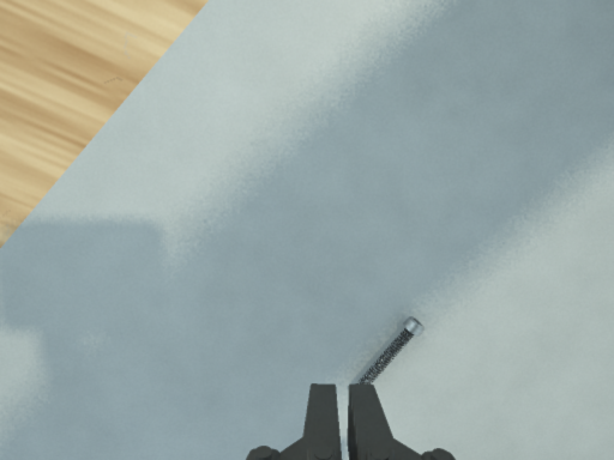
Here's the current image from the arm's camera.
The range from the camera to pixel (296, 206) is 16.6 cm.
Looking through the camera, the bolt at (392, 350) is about 17.7 cm away.
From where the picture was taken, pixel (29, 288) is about 17.0 cm away.
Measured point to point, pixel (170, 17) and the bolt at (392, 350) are 14.4 cm apart.
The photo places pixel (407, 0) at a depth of 15.0 cm.
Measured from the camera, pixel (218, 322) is 17.7 cm away.
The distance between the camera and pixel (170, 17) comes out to 14.9 cm.
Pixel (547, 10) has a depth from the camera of 15.3 cm.
